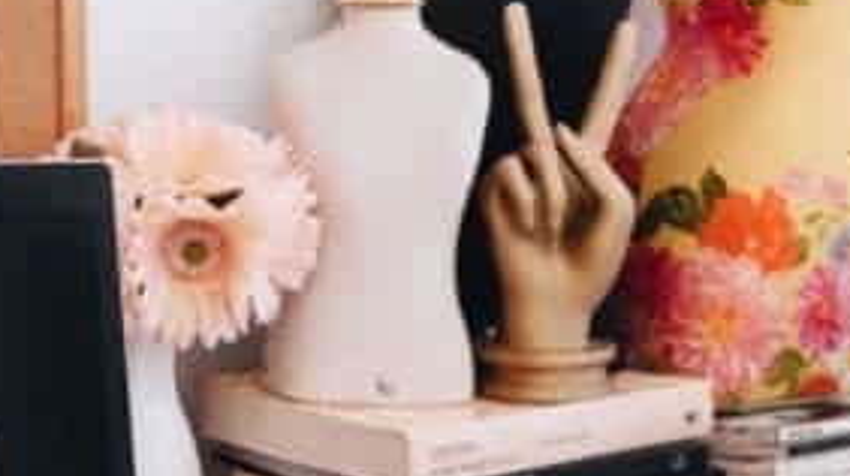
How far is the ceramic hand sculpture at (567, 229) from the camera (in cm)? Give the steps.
Edges: (522, 5), (517, 403)
Real size ≈ 22.2 cm
Size in the image = sqrt((522 - 517)^2 + (403 - 5)^2) = 398 px
Focal length ≈ 2190 px
Distance from the camera = focal length * real size / size in the image = 2190 * 22.2 / 398 = 122.2 cm
